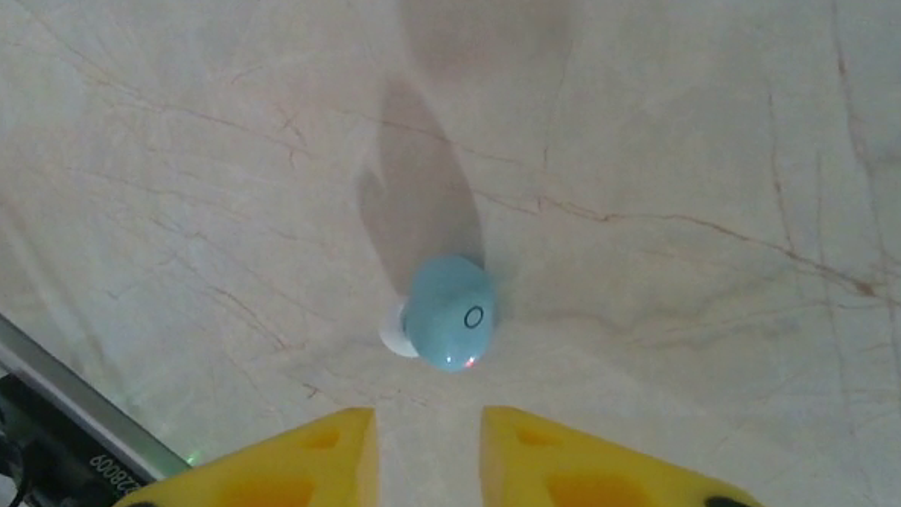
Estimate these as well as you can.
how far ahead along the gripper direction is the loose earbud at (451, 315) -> approx. 1.9 centimeters
